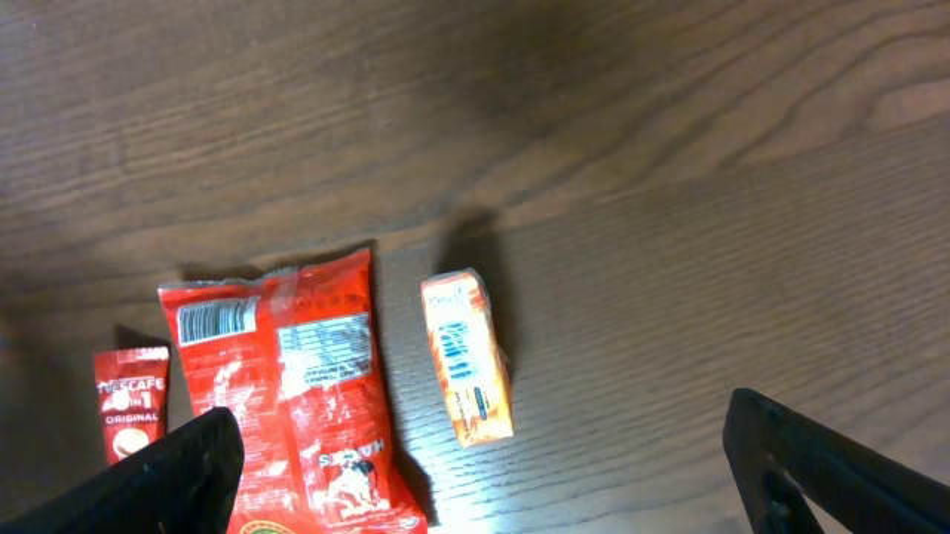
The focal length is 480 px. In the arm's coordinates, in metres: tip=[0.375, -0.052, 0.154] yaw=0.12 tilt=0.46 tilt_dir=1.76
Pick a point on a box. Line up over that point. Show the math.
Box: pixel (468, 356)
Going straight down, the gripper lands at: (480, 354)
Offset right in the picture ≈ -0.005 m
Offset up in the picture ≈ -0.001 m
Picture right, in the arm's axes = (cos(yaw), sin(yaw)) = (cos(0.12), sin(0.12)) = (0.993, 0.120)
Picture up, in the arm's axes = (-sin(yaw), cos(yaw)) = (-0.120, 0.993)
Move = offset right × picture right + offset up × picture up = -0.005 × (0.993, 0.120) + (-0.001) × (-0.120, 0.993) = (-0.005, -0.002) m
New position = tip + move = (0.375, -0.052) + (-0.005, -0.002) = (0.370, -0.054) m
Distance to move = √((-0.005)² + (-0.002)²) = 0.005 m
Lined up before the move (within 0.02 m)? 0.005 < 0.02, so yes
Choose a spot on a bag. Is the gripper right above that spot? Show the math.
Bag: pixel (297, 401)
Going straight down, the gripper lands at: (480, 354)
Offset right in the picture ≈ -0.089 m
Offset up in the picture ≈ -0.029 m
Picture right, in the arm's axes = (cos(yaw), sin(yaw)) = (cos(0.12), sin(0.12)) = (0.993, 0.120)
Picture up, in the arm's axes = (-sin(yaw), cos(yaw)) = (-0.120, 0.993)
Move = offset right × picture right + offset up × picture up = -0.089 × (0.993, 0.120) + (-0.029) × (-0.120, 0.993) = (-0.085, -0.039) m
New position = tip + move = (0.375, -0.052) + (-0.085, -0.039) = (0.290, -0.091) m
Distance to move = √((-0.085)² + (-0.039)²) = 0.094 m
Lined up (within 0.02 m)? 0.094 ≥ 0.02, so no
